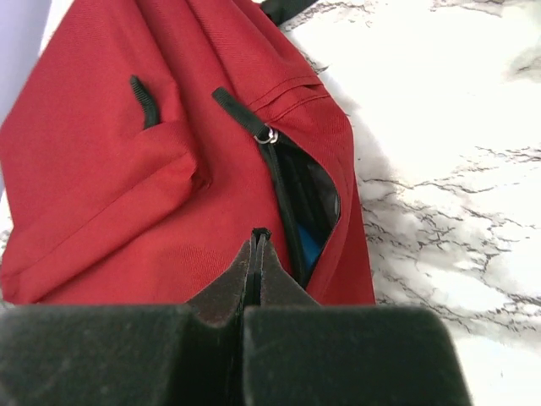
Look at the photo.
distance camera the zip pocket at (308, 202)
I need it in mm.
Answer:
201
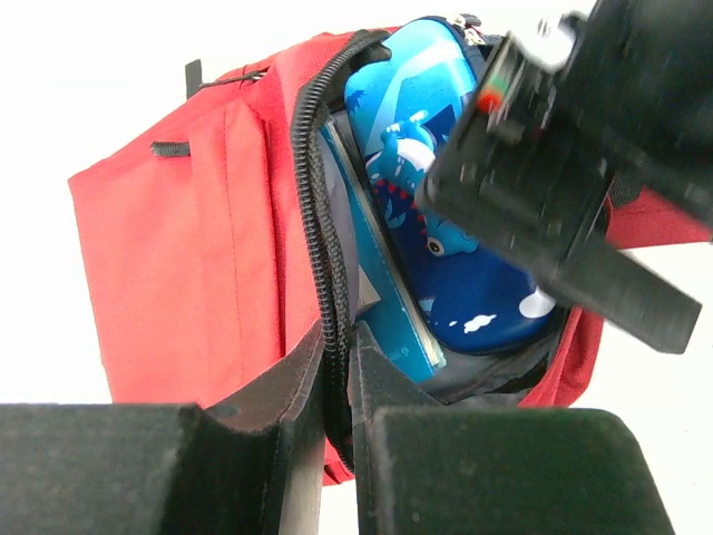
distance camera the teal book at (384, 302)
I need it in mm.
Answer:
323
